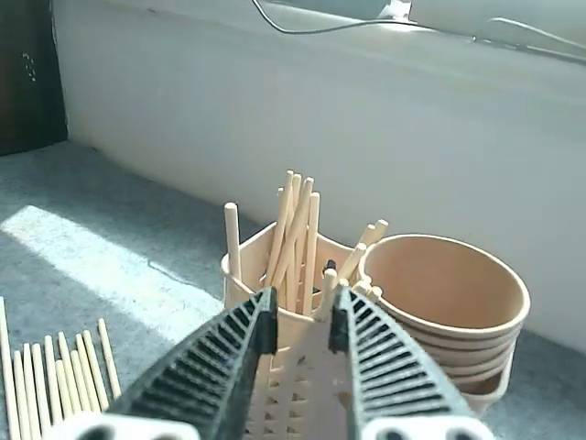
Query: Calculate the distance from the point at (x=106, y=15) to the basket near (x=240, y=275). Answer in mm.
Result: 529 mm.
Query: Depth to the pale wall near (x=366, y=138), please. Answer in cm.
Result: 44.8 cm.
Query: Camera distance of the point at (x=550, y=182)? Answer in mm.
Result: 377 mm.
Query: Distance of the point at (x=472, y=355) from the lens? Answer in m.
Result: 0.160 m.
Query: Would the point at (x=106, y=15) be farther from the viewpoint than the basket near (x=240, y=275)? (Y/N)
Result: Y.
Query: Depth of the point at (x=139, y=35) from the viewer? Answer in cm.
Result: 55.6 cm.
